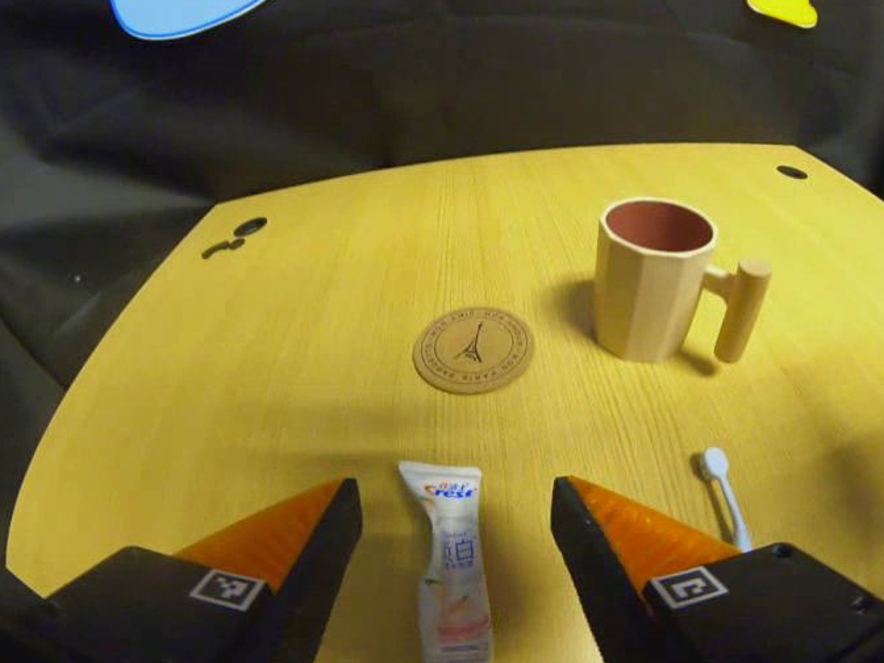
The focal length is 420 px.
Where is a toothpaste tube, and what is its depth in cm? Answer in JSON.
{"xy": [441, 486], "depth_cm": 21.3}
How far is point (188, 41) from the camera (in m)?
0.370
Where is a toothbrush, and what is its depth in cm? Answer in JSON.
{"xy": [716, 463], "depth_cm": 19.6}
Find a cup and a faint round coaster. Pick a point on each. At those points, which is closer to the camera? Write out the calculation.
Cup: pixel (658, 236), depth ≈ 27.0 cm
Faint round coaster: pixel (471, 354), depth ≈ 30.6 cm
Compare the depths: 27.0 < 30.6
Closer: cup
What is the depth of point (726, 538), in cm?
16.4
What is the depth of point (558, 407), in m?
0.261
